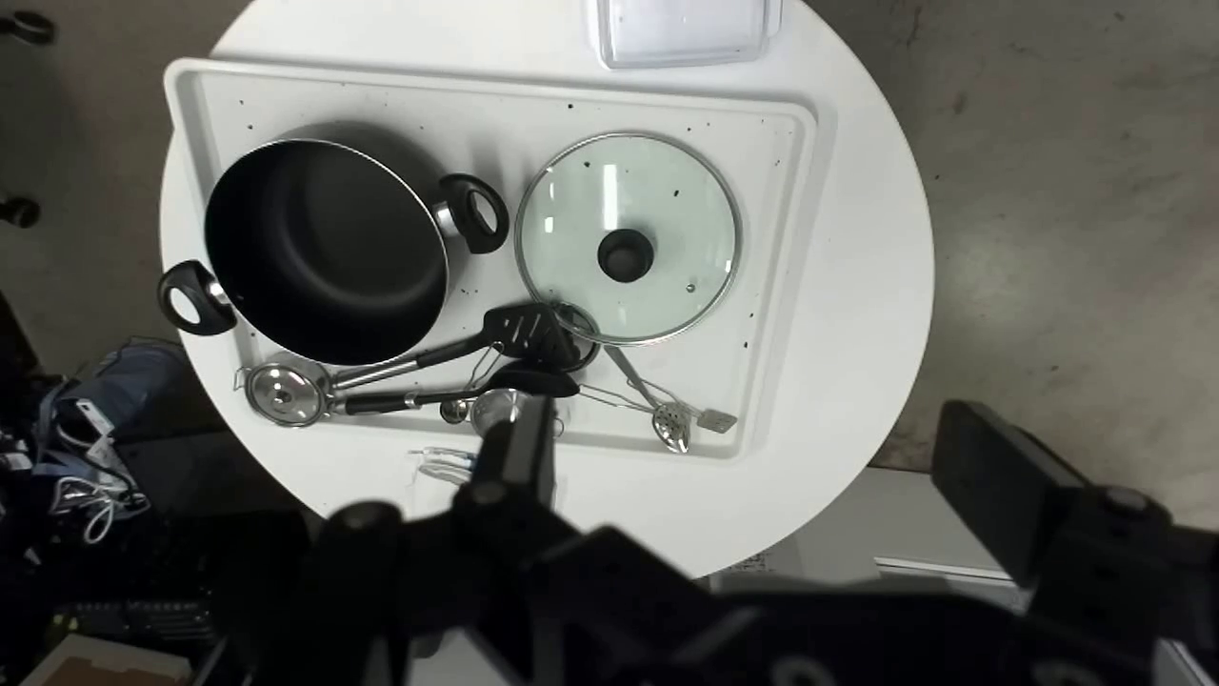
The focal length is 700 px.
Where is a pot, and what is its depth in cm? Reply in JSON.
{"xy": [336, 222], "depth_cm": 78.5}
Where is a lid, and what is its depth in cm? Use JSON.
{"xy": [629, 222], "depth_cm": 75.8}
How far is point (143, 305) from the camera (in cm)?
165.6
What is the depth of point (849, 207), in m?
0.732
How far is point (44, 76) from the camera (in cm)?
139.8
